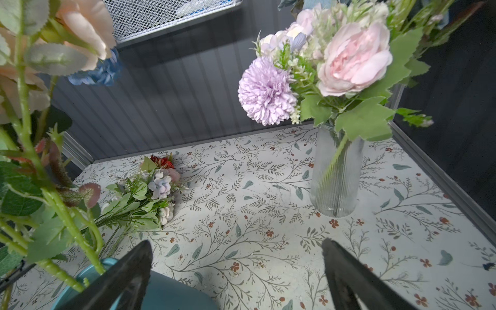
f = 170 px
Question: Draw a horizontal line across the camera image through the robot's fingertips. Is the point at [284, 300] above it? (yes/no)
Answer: no

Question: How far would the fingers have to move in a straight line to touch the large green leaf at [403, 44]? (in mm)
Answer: about 190 mm

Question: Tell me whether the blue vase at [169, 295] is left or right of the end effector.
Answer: left

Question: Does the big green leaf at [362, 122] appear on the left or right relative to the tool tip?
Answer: right

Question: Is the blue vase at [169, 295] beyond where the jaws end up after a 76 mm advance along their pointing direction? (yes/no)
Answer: no

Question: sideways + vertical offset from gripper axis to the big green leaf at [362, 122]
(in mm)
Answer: right: 118 mm / up: 37 mm

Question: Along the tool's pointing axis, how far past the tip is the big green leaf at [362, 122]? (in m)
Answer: about 0.093 m

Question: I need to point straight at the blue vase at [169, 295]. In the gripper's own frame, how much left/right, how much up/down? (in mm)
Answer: left: 77 mm / down: 137 mm

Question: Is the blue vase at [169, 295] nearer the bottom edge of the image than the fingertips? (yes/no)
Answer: yes

